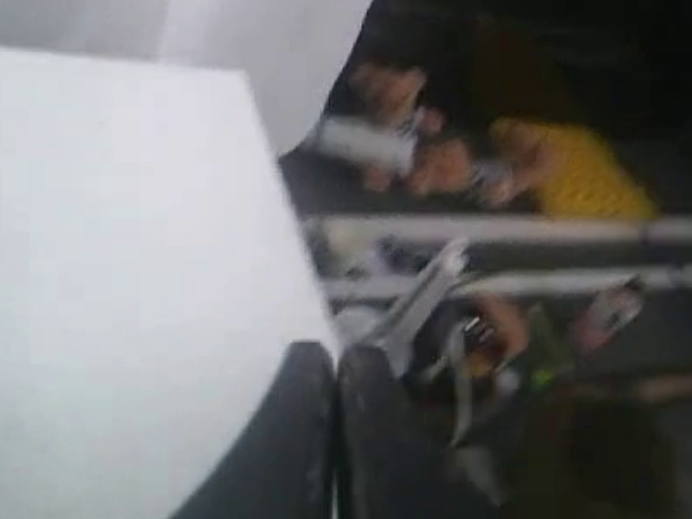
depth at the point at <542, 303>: 1582 mm
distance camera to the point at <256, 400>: 512 mm
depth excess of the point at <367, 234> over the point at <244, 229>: 893 mm
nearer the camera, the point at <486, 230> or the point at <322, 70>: The point at <322, 70>
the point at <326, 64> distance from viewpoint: 749 mm
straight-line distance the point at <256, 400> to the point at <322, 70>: 352 mm
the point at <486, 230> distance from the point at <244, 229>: 1078 mm
